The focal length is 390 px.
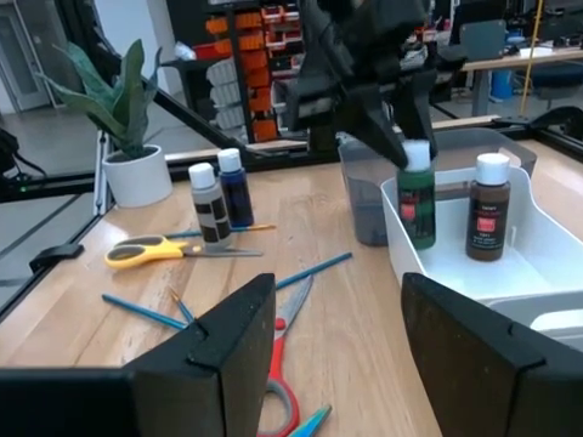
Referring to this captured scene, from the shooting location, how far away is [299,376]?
0.936ft

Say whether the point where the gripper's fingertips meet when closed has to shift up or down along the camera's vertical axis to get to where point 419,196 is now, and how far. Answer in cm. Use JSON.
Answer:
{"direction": "up", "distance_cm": 3.9}

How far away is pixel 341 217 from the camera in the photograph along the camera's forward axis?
50.5 centimetres

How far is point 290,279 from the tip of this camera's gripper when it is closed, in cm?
28.7

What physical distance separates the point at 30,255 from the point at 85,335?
2.47 metres

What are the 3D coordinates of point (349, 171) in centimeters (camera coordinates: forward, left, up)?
(48.2, -7.1, 5.7)

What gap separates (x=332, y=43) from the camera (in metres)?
0.37

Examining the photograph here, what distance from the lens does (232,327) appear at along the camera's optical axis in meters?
0.07

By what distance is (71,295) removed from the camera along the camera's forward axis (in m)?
0.42

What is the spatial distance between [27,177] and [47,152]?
3438mm

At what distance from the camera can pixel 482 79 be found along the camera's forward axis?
2653 millimetres

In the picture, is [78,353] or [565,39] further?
[565,39]

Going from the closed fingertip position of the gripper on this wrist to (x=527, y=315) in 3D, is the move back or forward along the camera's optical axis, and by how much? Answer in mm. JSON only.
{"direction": "forward", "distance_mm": 107}

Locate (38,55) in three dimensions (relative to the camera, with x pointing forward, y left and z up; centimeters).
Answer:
(478.5, 309.5, 199.7)

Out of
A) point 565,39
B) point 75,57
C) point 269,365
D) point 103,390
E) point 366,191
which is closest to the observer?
point 103,390

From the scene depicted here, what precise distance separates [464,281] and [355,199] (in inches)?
5.33

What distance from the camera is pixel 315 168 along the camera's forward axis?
68.9cm

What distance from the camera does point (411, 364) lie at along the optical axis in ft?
0.93

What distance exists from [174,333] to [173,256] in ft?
0.44

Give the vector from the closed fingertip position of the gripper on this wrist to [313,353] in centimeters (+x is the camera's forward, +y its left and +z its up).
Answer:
(19.5, -0.6, -8.7)

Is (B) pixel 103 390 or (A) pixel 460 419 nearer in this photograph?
(B) pixel 103 390

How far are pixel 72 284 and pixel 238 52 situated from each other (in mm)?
2566

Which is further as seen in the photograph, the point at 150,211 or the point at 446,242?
the point at 150,211

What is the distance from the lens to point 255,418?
0.273ft

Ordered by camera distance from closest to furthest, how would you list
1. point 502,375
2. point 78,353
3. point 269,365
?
point 502,375 → point 269,365 → point 78,353

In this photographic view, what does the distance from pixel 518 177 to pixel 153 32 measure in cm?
450.0

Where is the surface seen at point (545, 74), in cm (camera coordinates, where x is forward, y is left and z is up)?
(277.8, -183.5, 103.6)
